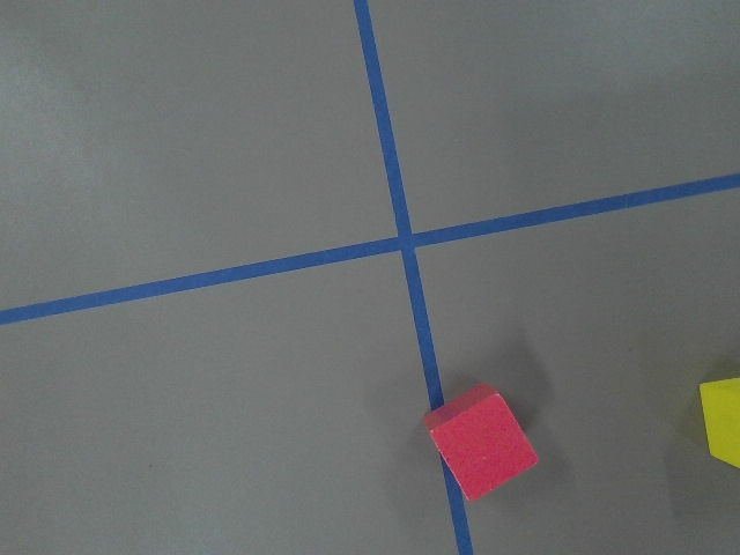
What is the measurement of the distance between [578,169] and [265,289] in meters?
0.24

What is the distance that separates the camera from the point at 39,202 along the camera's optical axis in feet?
1.28

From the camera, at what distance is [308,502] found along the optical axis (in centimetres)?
38.2

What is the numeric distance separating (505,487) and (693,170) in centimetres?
26.6

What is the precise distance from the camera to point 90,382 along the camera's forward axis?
1.266ft

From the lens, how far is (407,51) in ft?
1.29

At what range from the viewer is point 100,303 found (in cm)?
38.7

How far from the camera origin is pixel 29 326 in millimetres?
387

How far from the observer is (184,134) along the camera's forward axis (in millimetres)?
392

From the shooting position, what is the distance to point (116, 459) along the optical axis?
38.4cm

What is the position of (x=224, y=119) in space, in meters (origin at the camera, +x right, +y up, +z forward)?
(-0.106, 0.117, 0.392)

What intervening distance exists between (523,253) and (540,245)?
0.01m

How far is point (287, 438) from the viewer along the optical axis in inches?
15.11

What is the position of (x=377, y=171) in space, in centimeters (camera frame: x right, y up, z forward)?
(0.5, 7.9, 39.0)

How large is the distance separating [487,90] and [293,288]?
202 mm

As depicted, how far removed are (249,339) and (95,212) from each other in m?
0.15

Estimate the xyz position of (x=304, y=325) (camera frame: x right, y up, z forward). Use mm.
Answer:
(-47, -33, 387)

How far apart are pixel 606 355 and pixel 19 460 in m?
0.43
